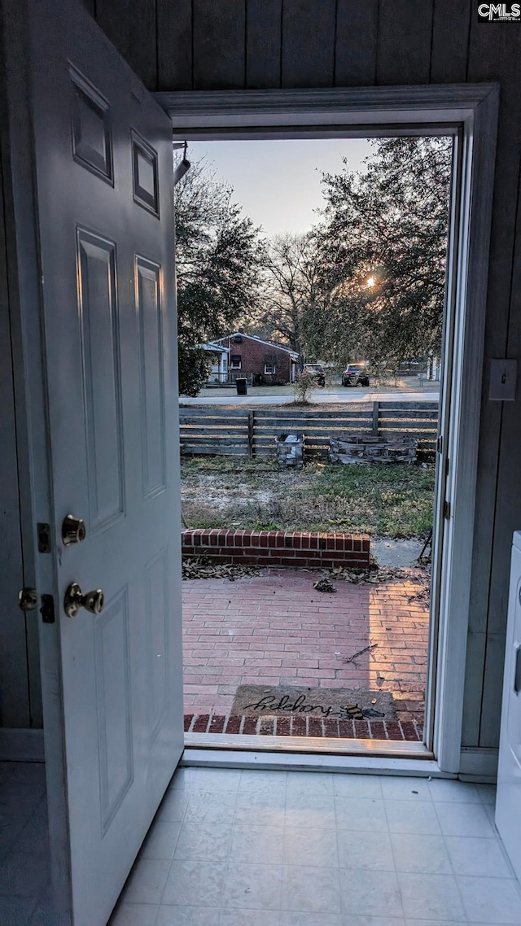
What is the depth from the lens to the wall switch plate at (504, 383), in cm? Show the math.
Edges: (504, 358), (502, 402)
True span parallel to the image plane ≈ 13.1 cm
Span in the image = √((504 − 502)² + (402 − 358)²) = 44 px
Focal length ≈ 570 px
Depth = focal length × true span / span in the image = 570 × 13.1 / 44 = 169.7 cm
